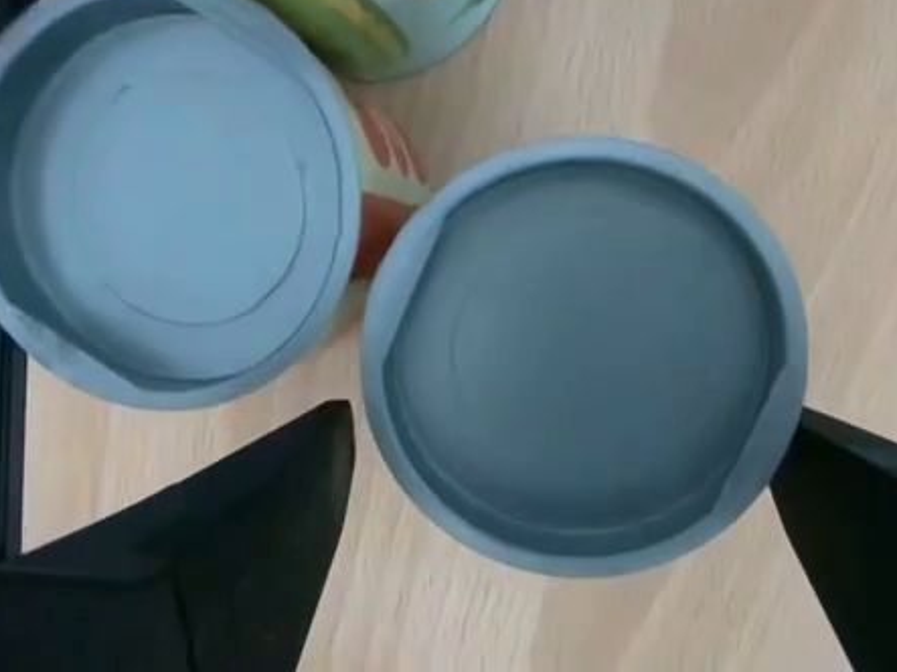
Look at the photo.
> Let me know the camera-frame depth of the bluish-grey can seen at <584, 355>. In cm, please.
~9.7 centimetres
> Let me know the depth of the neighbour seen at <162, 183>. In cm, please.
~10.4 centimetres
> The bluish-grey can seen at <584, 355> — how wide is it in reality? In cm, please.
~6.3 centimetres
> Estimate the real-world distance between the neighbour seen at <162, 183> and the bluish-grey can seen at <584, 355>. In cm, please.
~7.2 centimetres
